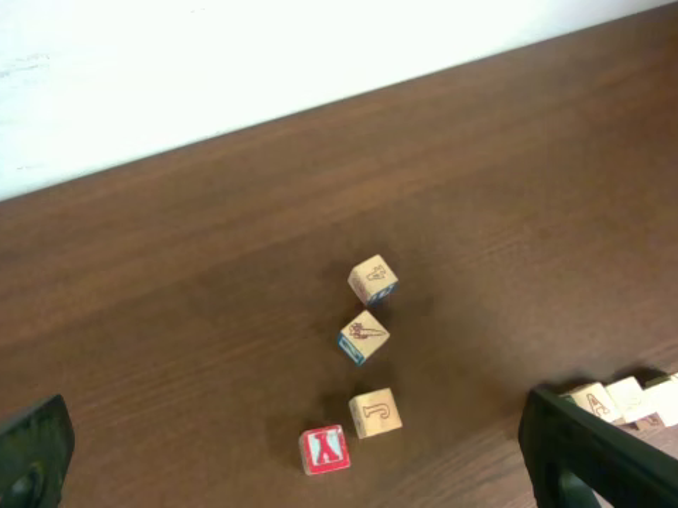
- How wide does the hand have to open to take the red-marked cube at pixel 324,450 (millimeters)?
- The red-marked cube at pixel 324,450: about 34 mm.
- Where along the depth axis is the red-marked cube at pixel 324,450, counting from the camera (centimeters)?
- The depth is 33.8 cm.
